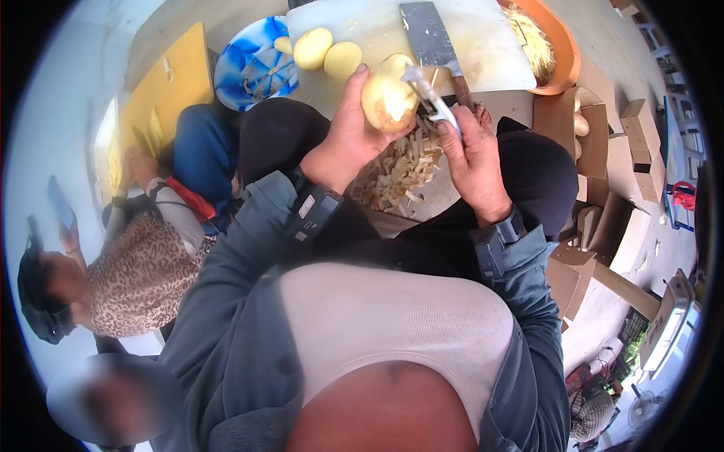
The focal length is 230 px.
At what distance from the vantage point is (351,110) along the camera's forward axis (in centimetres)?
24.6

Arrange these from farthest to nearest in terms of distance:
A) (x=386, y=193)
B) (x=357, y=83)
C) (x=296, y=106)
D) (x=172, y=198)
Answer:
(x=386, y=193) > (x=172, y=198) > (x=296, y=106) > (x=357, y=83)

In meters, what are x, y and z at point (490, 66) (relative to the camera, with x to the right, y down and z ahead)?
(0.299, -0.346, 0.375)

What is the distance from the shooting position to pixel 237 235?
260 mm

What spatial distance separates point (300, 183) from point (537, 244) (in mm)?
301

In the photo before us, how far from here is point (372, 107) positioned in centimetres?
24.4

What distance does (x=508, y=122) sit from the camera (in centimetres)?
60.1

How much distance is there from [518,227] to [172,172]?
750 mm

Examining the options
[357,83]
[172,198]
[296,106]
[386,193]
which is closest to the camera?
[357,83]

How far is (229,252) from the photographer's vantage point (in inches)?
10.24

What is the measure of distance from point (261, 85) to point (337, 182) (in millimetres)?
718

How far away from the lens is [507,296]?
0.808 ft

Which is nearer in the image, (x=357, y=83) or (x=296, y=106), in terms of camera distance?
(x=357, y=83)

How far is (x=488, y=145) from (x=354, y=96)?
6.29 inches

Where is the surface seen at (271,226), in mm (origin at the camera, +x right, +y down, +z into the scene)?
(-100, 8, 253)

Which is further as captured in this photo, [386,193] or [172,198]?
[386,193]

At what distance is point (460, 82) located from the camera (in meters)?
0.38

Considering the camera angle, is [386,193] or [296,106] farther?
[386,193]

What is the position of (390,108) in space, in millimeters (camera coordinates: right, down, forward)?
(36, -126, 240)

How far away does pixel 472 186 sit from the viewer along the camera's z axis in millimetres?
229

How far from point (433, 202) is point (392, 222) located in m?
0.16

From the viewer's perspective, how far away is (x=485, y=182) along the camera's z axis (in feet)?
0.73

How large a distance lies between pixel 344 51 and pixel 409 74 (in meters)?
0.27
